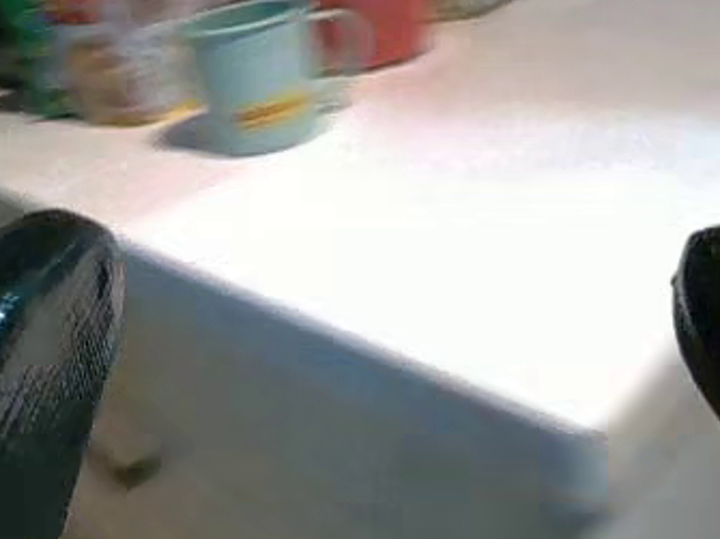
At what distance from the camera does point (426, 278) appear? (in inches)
Looks like 14.0 inches.
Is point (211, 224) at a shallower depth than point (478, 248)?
No.
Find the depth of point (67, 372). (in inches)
Looks like 3.3 inches.
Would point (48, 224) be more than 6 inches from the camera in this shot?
No.
